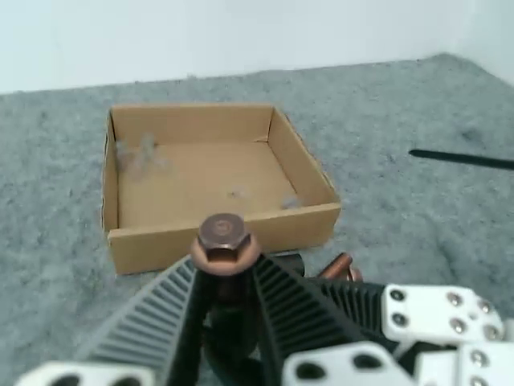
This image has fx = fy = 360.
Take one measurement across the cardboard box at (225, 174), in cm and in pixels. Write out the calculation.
True size ≈ 17.3 cm
Opposite edges: (103, 192), (317, 162)
Size in pixels = √((317 − 103)² + (192 − 162)²) = 216 px
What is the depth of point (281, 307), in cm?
9.4
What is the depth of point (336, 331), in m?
0.082
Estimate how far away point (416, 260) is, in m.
0.298
